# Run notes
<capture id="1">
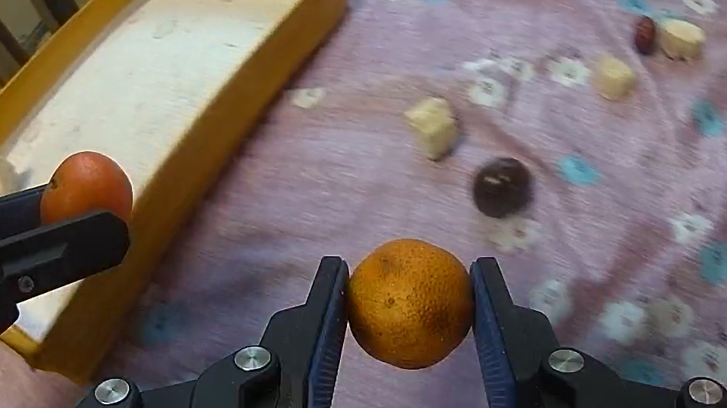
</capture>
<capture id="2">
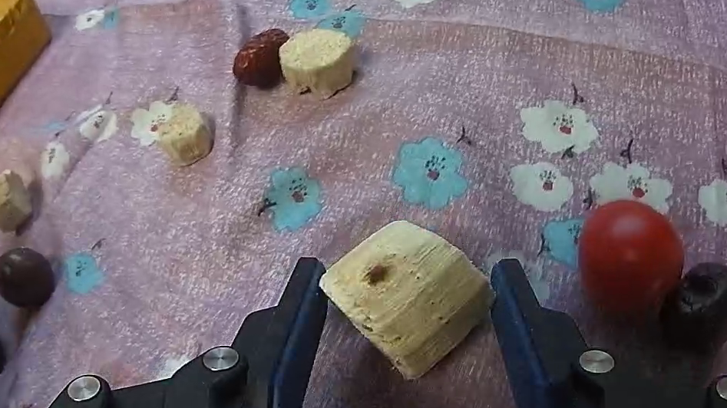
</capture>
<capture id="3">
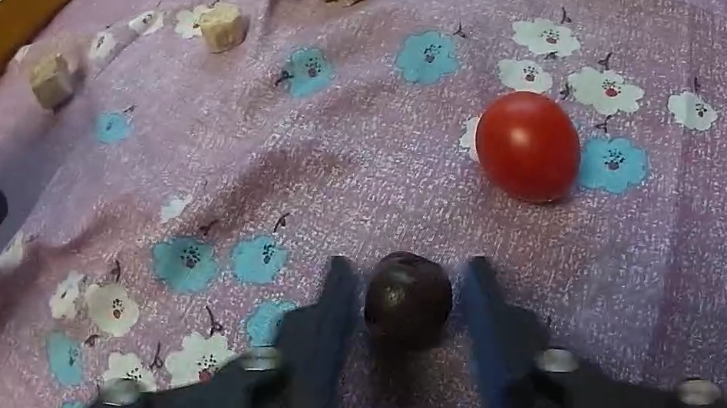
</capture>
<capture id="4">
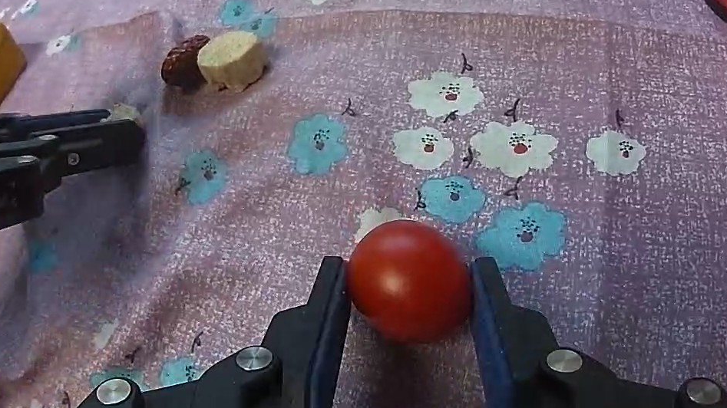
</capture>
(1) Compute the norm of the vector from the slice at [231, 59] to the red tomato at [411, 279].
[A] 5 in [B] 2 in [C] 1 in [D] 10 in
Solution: [A] 5 in
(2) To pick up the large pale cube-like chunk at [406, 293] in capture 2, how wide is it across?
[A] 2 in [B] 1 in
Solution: [B] 1 in
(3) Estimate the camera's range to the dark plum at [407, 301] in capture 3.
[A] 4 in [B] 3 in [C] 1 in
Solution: [A] 4 in
